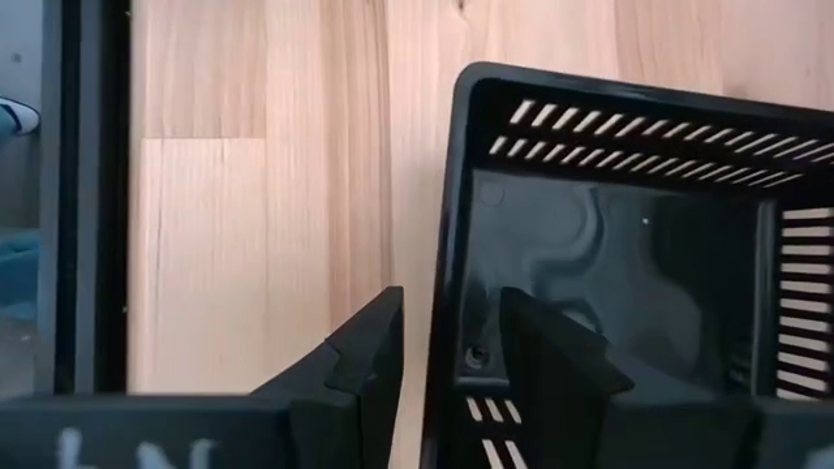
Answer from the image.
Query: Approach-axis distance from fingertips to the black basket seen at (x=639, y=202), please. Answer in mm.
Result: 61 mm ahead.
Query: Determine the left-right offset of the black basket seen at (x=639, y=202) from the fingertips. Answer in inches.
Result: 3.0 in right, roughly.
